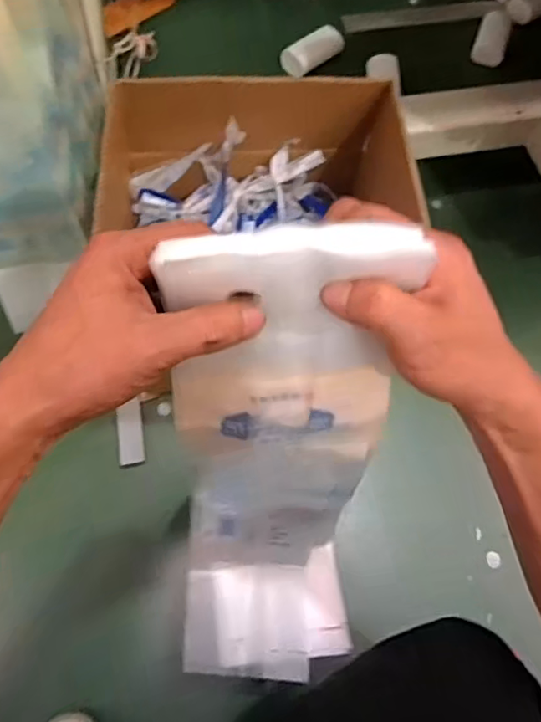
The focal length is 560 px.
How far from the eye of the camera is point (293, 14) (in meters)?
1.22

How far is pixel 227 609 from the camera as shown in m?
0.64

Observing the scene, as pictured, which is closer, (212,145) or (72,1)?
(72,1)

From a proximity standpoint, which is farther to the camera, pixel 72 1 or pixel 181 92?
pixel 181 92

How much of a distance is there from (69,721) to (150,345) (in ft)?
2.10

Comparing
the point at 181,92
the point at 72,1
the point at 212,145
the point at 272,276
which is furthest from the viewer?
the point at 212,145

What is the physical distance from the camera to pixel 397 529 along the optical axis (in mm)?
872

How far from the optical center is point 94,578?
2.682 ft

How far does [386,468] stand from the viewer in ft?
2.87

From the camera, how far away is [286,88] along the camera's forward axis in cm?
64.7

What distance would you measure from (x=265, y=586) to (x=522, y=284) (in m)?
0.77

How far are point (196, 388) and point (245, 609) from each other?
1.297ft

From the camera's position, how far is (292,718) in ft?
2.44

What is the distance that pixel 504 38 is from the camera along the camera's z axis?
4.054 feet

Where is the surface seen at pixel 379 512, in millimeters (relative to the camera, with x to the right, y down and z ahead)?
(156, 215, 880)

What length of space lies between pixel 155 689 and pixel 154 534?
0.18 metres

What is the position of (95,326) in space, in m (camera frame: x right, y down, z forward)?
(-0.079, -0.016, 0.248)

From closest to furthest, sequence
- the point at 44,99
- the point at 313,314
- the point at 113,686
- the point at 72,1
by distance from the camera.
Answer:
1. the point at 313,314
2. the point at 44,99
3. the point at 72,1
4. the point at 113,686

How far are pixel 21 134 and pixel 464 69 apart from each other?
115.8 centimetres

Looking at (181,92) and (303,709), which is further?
(303,709)

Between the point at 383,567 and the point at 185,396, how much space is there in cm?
64.0

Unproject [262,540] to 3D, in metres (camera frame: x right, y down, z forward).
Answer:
(-0.011, 0.189, 0.644)

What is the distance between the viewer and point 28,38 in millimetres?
397
